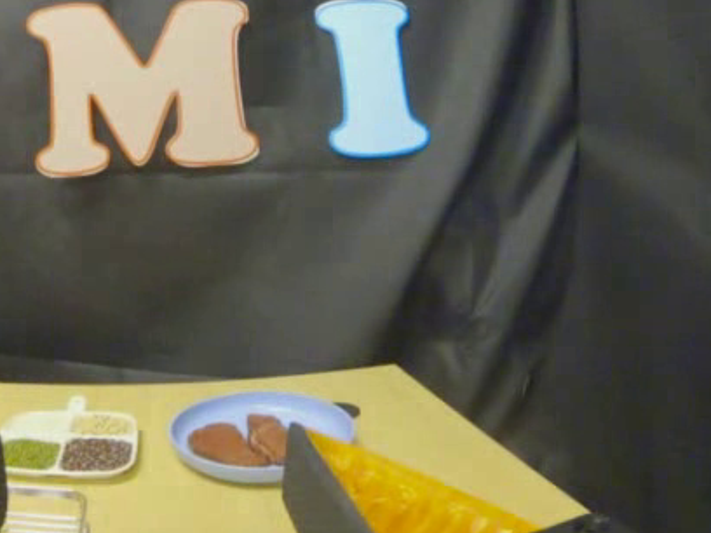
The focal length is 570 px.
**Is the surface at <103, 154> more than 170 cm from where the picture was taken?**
No.

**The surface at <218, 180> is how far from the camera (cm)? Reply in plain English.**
The distance between the lens and the surface at <218, 180> is 88.7 cm.

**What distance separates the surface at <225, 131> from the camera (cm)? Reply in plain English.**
The surface at <225, 131> sits 87.5 cm from the camera.

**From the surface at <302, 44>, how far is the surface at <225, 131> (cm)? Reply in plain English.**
The surface at <302, 44> and the surface at <225, 131> are 21.9 cm apart.

